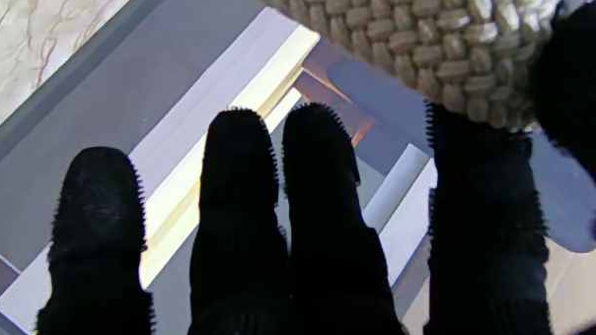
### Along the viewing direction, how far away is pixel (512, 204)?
around 10.9 cm

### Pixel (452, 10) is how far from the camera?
around 8.8 cm

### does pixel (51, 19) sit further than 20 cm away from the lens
yes

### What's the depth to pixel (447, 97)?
around 9.7 cm

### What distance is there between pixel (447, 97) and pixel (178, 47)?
around 34.7 cm

